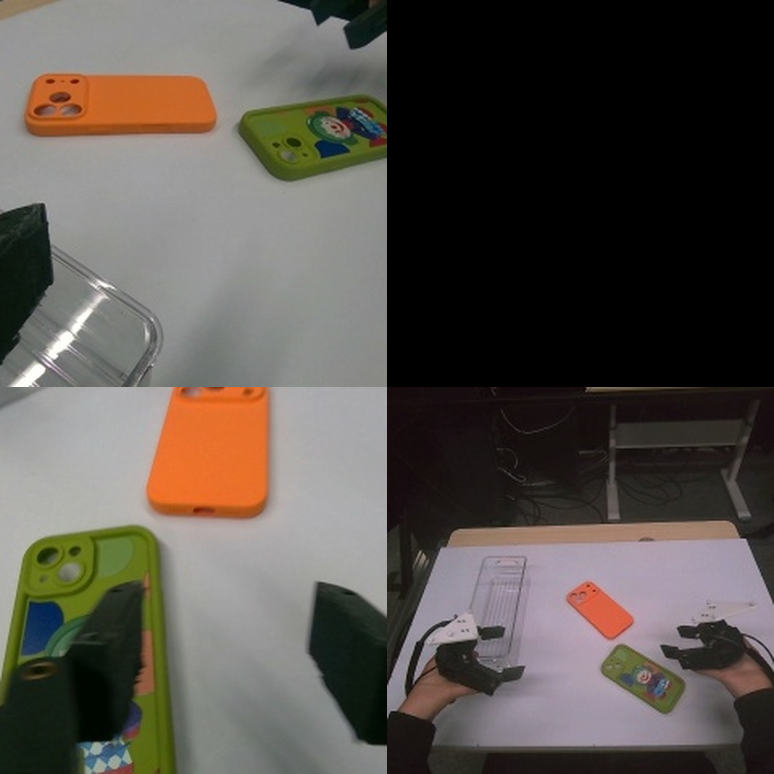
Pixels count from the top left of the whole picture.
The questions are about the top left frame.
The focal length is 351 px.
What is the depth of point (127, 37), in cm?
39.6
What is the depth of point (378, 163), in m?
0.292
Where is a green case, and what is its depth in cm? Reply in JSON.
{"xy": [329, 136], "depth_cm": 29.2}
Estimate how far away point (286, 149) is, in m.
0.273
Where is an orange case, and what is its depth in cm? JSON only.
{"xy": [118, 103], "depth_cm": 28.9}
